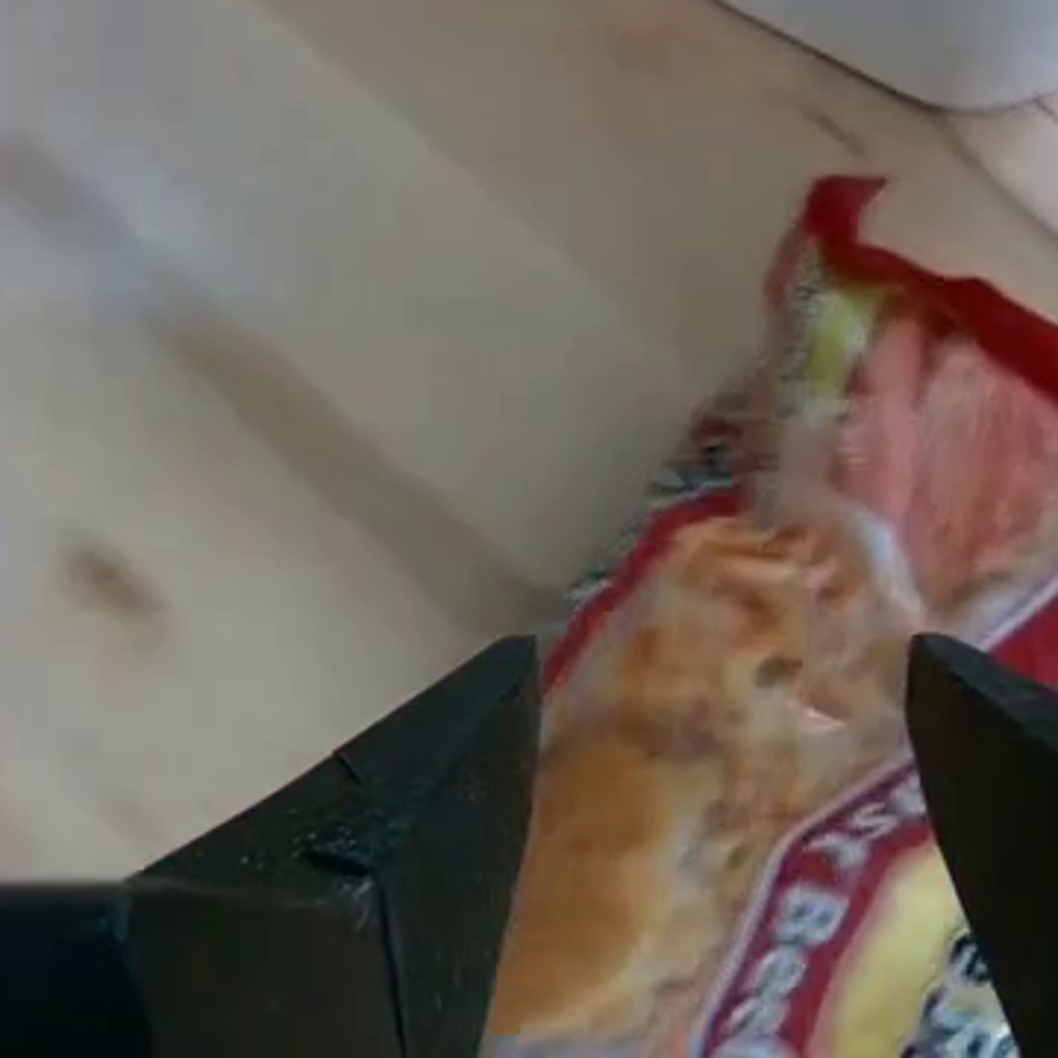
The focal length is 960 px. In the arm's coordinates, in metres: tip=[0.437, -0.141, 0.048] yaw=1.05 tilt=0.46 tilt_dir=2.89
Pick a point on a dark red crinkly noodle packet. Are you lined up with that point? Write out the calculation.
Dark red crinkly noodle packet: at (886, 677)
Going straight down, the gripper lands at: (747, 684)
Gap right in the image ≈ 0.016 m
Gap up in the image ≈ 0.001 m
Image right, in the arm's axes = (cos(yaw), sin(yaw)) = (cos(1.05), sin(1.05)) = (0.498, 0.867)
Image up, in the arm's axes = (-sin(yaw), cos(yaw)) = (-0.867, 0.498)
Move = gap right × image right + gap up × image up = 0.016 × (0.498, 0.867) + 0.001 × (-0.867, 0.498) = (0.007, 0.014) m
Goal = tip + move = (0.437, -0.141) + (0.007, 0.014) = (0.444, -0.127) m
Distance to move = √(0.007² + 0.014²) = 0.016 m
Lined up (within 0.02 m)? 0.016 < 0.02, so yes
